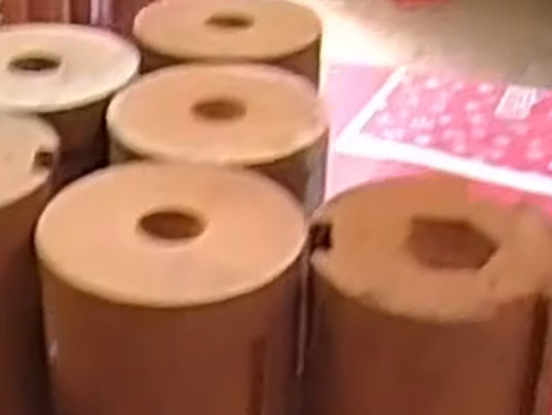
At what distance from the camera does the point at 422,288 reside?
1.095 feet

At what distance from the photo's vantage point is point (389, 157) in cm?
105.3

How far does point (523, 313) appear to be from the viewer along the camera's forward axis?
0.332 meters

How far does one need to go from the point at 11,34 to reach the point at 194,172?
135mm

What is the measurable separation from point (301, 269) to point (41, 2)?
609 millimetres

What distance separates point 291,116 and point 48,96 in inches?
3.47

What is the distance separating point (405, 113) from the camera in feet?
3.668

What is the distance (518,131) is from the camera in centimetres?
108.0

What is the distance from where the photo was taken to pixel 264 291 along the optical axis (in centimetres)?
33.6

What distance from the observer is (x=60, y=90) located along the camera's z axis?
1.416 ft

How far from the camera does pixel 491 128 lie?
1.086m

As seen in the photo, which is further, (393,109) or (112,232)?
(393,109)

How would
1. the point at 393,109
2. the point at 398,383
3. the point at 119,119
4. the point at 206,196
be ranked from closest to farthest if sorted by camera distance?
the point at 398,383
the point at 206,196
the point at 119,119
the point at 393,109

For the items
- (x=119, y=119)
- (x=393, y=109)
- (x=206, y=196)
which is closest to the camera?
(x=206, y=196)

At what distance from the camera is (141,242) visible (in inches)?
13.79

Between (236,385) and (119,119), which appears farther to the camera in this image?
(119,119)

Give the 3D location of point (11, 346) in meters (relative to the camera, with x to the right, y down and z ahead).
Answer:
(-0.086, 0.045, 0.386)

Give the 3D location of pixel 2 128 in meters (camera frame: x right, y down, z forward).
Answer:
(-0.095, -0.027, 0.410)

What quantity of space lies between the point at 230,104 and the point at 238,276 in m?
0.112

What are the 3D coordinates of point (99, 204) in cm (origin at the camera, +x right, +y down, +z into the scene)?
(-5.4, -0.1, 36.6)

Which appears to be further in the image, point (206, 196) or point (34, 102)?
point (34, 102)

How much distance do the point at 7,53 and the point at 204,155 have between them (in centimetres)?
11.3

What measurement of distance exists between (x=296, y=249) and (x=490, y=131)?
0.759 meters
